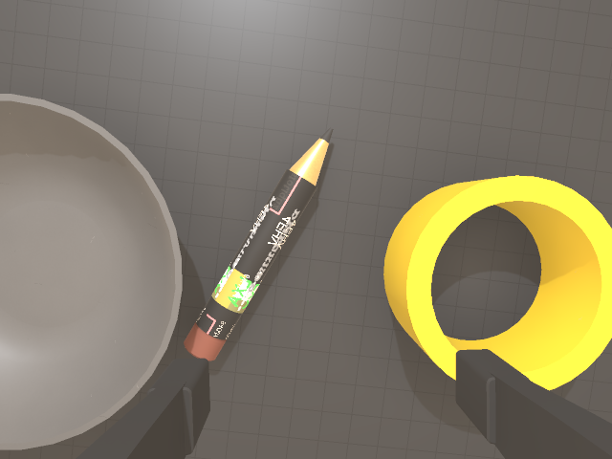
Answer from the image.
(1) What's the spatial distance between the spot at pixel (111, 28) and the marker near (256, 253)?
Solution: 13.9 centimetres
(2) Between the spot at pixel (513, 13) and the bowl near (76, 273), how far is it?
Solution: 26.7 centimetres
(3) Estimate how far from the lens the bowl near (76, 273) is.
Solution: 23.4 centimetres
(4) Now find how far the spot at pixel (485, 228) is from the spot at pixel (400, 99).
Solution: 8.3 centimetres
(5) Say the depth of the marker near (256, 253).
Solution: 22.2 centimetres
